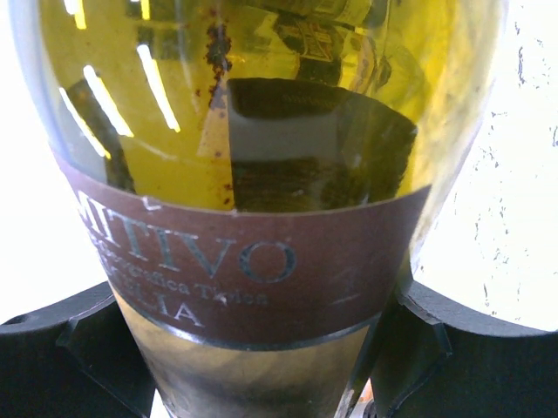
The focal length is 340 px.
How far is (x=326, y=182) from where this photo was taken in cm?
4.8

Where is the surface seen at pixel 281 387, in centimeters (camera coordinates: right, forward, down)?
(0.0, 6.7, 3.4)

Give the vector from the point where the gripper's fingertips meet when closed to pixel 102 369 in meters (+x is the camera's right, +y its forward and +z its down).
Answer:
(-0.035, -0.070, 0.018)

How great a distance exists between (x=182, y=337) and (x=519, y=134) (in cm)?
29.5

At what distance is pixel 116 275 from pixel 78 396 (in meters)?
0.03

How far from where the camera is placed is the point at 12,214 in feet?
1.66

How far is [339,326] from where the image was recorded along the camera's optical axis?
2.44 inches

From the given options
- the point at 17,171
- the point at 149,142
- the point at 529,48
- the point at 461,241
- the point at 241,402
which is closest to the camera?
the point at 149,142

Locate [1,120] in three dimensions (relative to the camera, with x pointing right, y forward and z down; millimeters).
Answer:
(-400, 481, -132)

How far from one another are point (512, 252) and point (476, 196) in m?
0.06

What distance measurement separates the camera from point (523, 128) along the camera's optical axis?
0.844 feet

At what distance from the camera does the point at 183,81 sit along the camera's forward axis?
0.04 meters

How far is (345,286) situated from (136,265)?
3.4 centimetres

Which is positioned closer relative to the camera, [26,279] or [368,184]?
[368,184]

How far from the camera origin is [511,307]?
0.883ft

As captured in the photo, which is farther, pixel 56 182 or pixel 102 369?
pixel 56 182

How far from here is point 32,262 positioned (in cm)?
52.7

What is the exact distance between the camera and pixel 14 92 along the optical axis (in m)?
0.48

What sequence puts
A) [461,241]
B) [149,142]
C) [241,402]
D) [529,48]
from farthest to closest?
1. [461,241]
2. [529,48]
3. [241,402]
4. [149,142]

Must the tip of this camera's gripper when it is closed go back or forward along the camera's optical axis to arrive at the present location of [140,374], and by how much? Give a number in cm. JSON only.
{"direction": "back", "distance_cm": 4.9}

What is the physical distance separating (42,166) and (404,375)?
1.940 feet

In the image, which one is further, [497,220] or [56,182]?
[56,182]

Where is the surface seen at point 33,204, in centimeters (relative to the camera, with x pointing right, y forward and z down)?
(-37.8, 51.4, -1.4)

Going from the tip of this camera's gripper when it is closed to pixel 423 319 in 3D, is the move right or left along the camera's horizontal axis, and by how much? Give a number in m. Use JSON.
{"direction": "right", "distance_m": 0.037}

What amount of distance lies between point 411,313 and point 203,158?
0.197ft

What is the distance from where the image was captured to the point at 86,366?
0.07 meters

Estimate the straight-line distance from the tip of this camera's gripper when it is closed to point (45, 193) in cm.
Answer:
51.4
